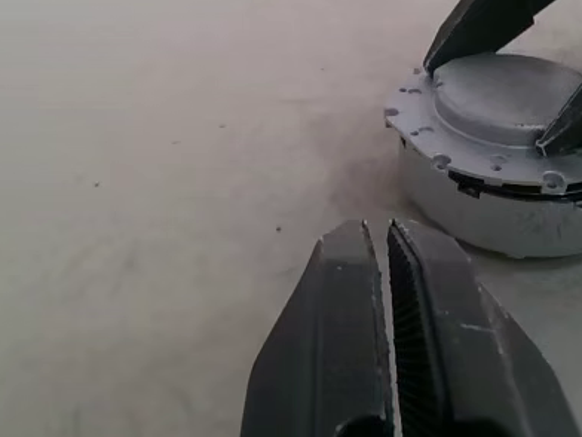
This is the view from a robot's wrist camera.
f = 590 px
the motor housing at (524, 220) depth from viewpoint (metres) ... 0.184
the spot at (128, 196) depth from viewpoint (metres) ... 0.241
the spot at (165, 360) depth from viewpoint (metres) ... 0.179
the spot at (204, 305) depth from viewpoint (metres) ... 0.194
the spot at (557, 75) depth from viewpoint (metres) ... 0.213
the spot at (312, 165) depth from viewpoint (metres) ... 0.248
